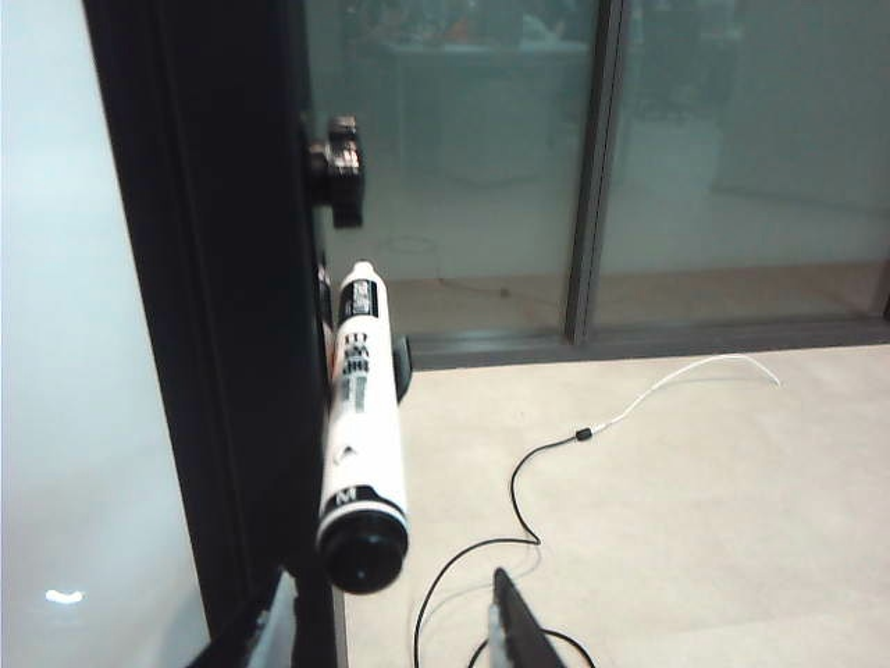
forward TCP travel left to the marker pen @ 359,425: 1.6 in
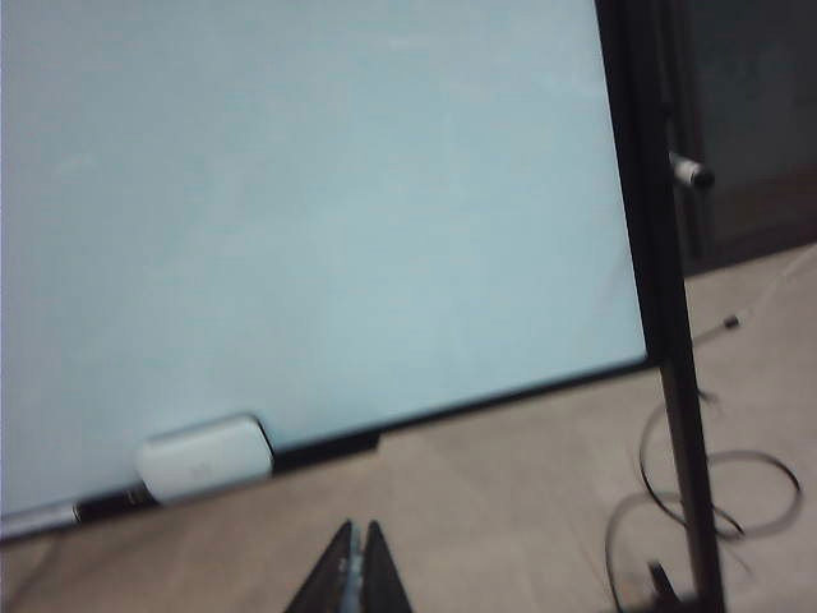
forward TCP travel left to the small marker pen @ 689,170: 15.0 in
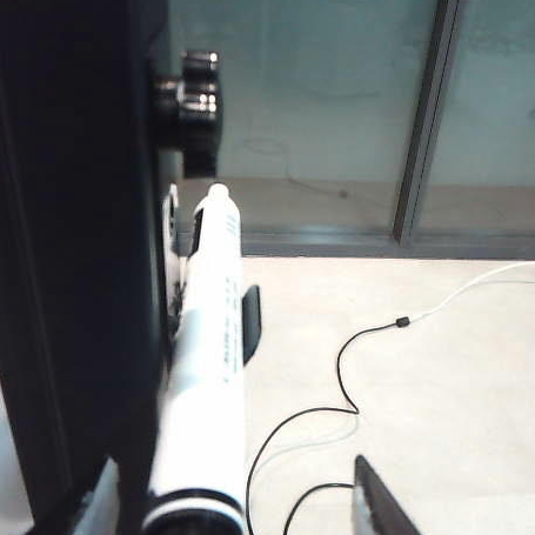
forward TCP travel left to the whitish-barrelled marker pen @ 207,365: 0.7 in
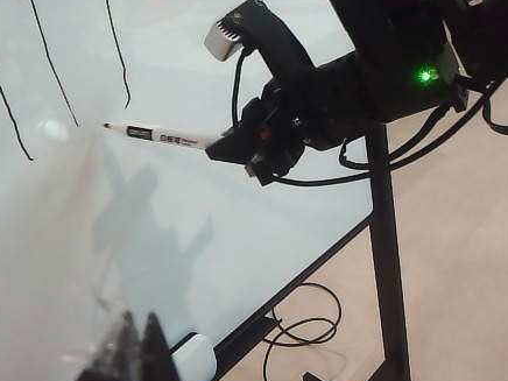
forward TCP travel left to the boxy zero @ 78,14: 16.4 in
